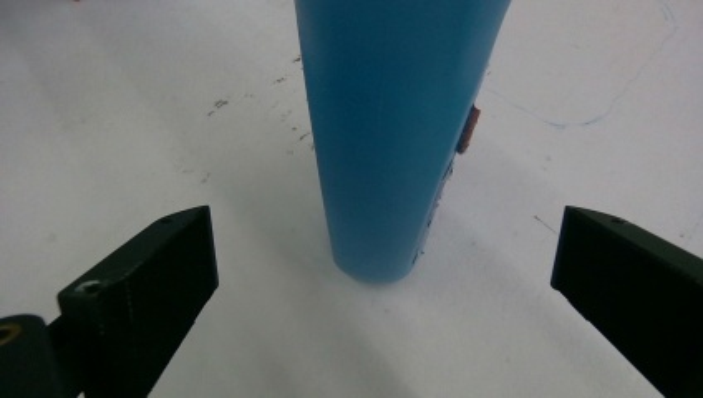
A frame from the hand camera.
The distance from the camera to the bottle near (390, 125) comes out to 8 centimetres.
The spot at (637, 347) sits 7 centimetres from the camera.
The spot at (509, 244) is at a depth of 19 centimetres.
